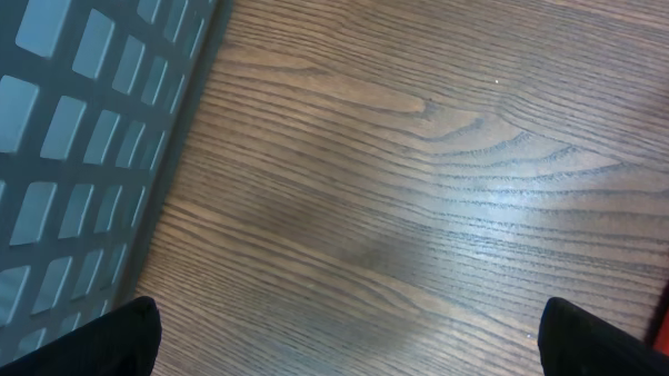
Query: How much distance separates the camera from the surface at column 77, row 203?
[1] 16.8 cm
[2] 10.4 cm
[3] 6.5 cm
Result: [1]
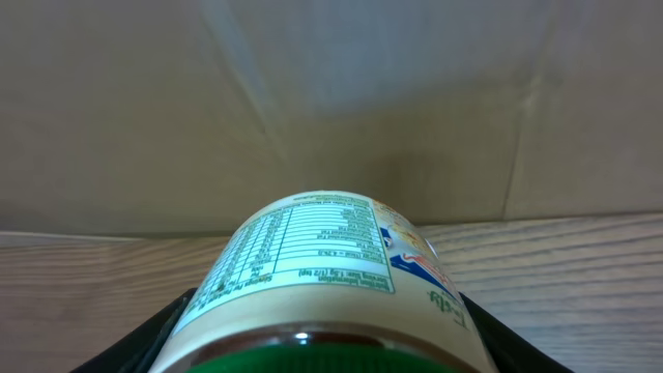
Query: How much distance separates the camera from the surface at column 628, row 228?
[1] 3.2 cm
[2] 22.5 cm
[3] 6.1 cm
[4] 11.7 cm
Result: [2]
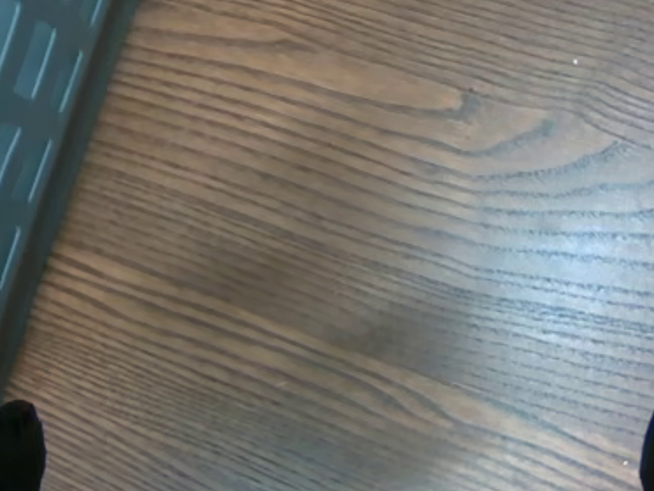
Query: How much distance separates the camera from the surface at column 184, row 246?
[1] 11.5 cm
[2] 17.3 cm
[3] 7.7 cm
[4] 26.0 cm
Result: [4]
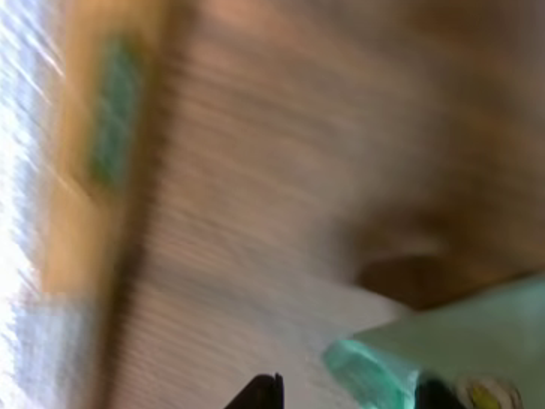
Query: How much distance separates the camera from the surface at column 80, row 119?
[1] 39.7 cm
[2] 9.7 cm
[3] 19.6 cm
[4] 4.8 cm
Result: [2]
